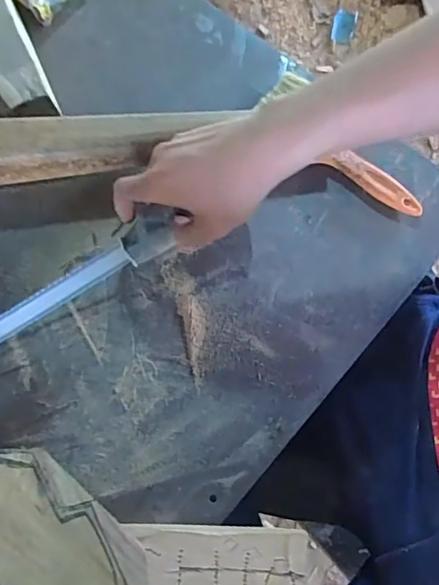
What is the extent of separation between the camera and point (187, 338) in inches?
18.79

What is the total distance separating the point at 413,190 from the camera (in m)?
0.511

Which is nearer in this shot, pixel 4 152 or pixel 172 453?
pixel 172 453

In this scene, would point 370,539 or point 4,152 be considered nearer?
point 370,539

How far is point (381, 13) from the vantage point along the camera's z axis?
5.153 feet

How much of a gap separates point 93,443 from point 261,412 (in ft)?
0.479

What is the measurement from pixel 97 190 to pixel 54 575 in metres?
0.359

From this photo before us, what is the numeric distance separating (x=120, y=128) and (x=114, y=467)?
0.979ft

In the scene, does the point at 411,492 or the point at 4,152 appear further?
the point at 4,152

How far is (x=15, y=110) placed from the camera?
1.734 feet

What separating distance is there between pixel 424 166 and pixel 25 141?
367 mm

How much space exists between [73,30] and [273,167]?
33.0 cm

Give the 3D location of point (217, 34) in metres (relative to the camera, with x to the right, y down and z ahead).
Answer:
(0.005, -0.258, 0.596)

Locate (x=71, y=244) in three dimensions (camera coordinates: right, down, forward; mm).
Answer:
(-132, -37, 522)

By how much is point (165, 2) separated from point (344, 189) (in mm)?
280

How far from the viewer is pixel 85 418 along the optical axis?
46.0 centimetres

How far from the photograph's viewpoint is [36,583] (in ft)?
0.838

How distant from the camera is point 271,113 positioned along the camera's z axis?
1.284ft

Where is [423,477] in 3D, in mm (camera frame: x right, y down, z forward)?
(183, 167, 431)

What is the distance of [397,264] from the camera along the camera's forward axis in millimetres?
481

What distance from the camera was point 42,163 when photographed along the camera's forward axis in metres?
0.514
